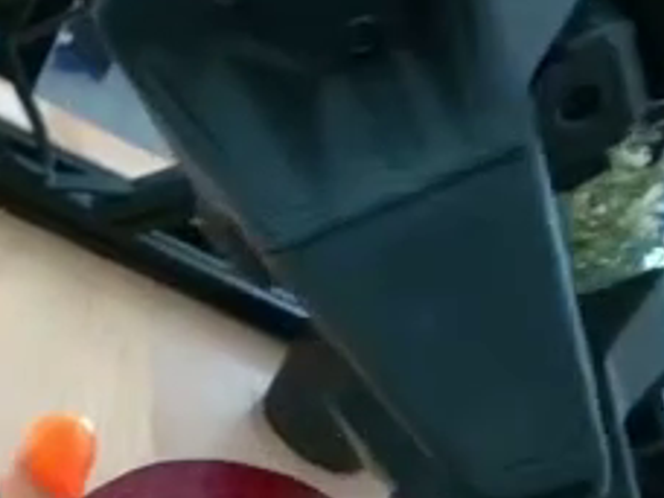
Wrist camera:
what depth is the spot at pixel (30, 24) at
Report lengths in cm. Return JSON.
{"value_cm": 49.1}
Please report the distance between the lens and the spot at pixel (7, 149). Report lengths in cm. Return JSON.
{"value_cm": 51.2}
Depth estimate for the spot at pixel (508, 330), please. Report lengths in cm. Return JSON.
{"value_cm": 9.7}
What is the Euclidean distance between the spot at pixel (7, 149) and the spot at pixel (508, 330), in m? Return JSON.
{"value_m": 0.463}
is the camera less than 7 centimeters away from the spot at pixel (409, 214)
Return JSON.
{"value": false}
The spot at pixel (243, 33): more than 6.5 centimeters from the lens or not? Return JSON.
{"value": true}
